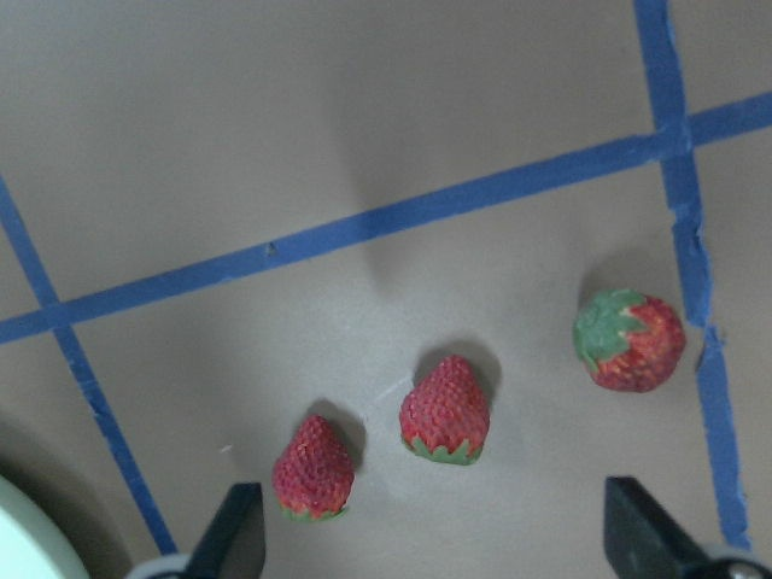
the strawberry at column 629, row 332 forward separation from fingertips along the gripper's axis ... 0.7 centimetres
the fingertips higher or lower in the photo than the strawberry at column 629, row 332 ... lower
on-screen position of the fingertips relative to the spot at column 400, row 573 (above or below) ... above
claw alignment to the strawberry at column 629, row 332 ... right: 5.8 centimetres, up: 4.6 centimetres
